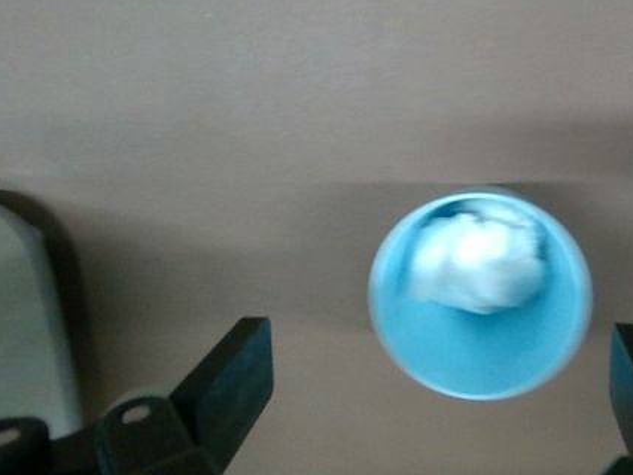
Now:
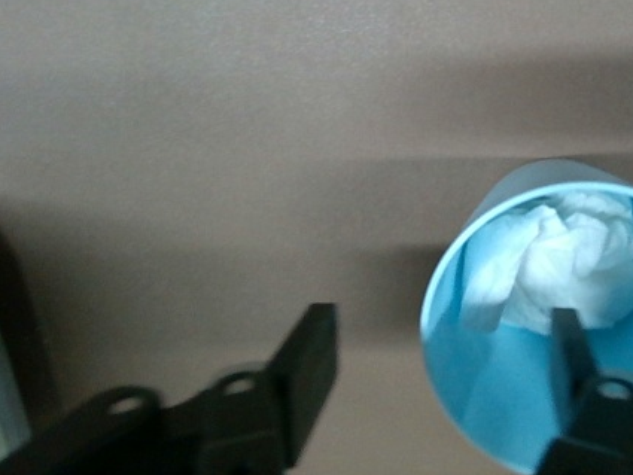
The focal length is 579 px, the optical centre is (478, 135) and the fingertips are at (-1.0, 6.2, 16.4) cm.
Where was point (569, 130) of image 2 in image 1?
[498, 165]
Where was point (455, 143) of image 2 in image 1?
[413, 172]
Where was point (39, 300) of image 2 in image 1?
[90, 282]
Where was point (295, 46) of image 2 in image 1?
[298, 97]
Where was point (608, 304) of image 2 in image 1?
[513, 288]
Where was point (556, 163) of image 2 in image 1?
[485, 188]
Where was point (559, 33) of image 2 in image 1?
[491, 94]
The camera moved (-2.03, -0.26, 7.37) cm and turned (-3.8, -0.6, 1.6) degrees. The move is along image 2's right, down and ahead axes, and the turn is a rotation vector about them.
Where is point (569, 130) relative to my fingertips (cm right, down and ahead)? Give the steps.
Same point in image 1: (498, 165)
Lens distortion: small
Without the rotation = (498, 165) rotated by (3.8, 0.6, -1.6) degrees = (504, 126)
Parallax in x = 504 - 569 = -65 px
Pixels from centre = 504 - 478 = 26 px
Depth = (focal length * move right - pixels from centre * move ahead) / parallax = (579 * (-2.03) - 26 * 7.37) / (-65) = (-1175.37 - 191.62) / (-65) = -1366.99 / (-65) = 21.0 cm
Right of the camera = (x - centre x) * depth / focal length = (569 - 478) * 21.0 / 579 = 3.3 cm
Down from the camera = (y - centre y) * depth / focal length = (130 - 135) * 21.0 / 579 = -0.2 cm
From the fingertips = (right, down, depth) - fingertips = (3.3, -0.2, 21.0) - (-1.0, 6.2, 16.4) = (4.3, -6.4, 4.6) cm
Between the fingers? no
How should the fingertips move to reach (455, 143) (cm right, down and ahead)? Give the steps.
Same point in image 1: (413, 172)
Lens distortion: small
Without the rotation = (413, 172) rotated by (3.8, 0.6, -1.6) degrees = (420, 135)
Parallax in x = 420 - 455 = -35 px
Pixels from centre = 420 - 478 = -58 px
Depth = (focal length * move right - pixels from centre * move ahead) / parallax = (579 * (-2.03) - (-58) * 7.37) / (-35) = (-1175.37 - (-427.46)) / (-35) = -747.91 / (-35) = 21.4 cm
Right of the camera = (x - centre x) * depth / focal length = (455 - 478) * 21.4 / 579 = -0.9 cm
Down from the camera = (y - centre y) * depth / focal length = (143 - 135) * 21.4 / 579 = 0.3 cm
From the fingertips = (right, down, depth) - fingertips = (-0.9, 0.3, 21.4) - (-1.0, 6.2, 16.4) = (0.1, -5.9, 5.0) cm
Between the fingers? no
